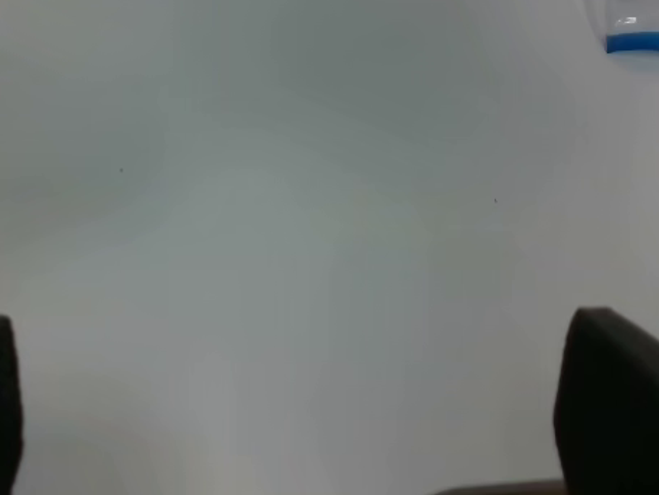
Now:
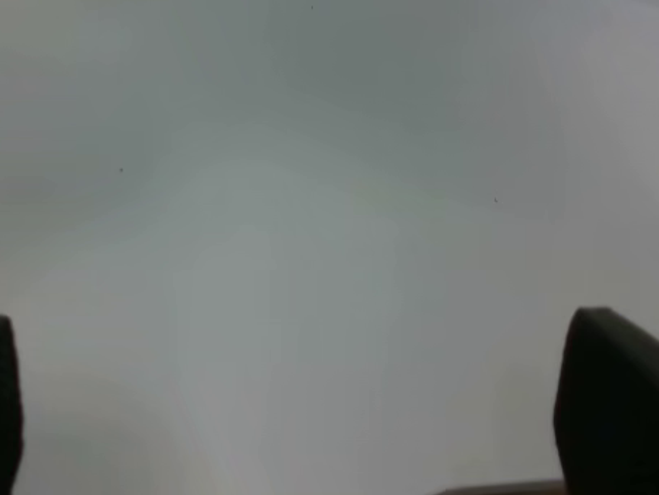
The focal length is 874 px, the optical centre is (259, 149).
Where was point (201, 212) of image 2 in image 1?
[201, 213]
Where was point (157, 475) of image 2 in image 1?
[157, 475]
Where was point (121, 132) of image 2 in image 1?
[122, 131]
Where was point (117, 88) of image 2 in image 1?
[117, 88]
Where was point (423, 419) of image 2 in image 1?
[423, 420]
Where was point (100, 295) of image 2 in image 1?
[100, 294]
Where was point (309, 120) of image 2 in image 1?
[309, 121]
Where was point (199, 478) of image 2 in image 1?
[199, 478]
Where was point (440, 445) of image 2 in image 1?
[440, 446]
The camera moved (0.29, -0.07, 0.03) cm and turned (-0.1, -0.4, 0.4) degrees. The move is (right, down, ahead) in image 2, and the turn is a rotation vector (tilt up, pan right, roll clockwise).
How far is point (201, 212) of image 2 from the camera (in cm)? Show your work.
Same point in image 1: (201, 213)
Lens distortion: small
Corrected for the turn = (201, 213) rotated by (0.1, 0.4, -0.4) degrees = (208, 212)
Parallax in x = 208 - 201 = 7 px, too small to triangulate
Estimated depth ≈ 40.0 cm
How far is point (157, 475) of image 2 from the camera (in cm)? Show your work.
Same point in image 1: (157, 475)
Lens distortion: small
Corrected for the turn = (157, 475) rotated by (0.1, 0.4, -0.4) degrees = (166, 474)
Parallax in x = 166 - 157 = 9 px, too small to triangulate
Estimated depth ≈ 32.9 cm
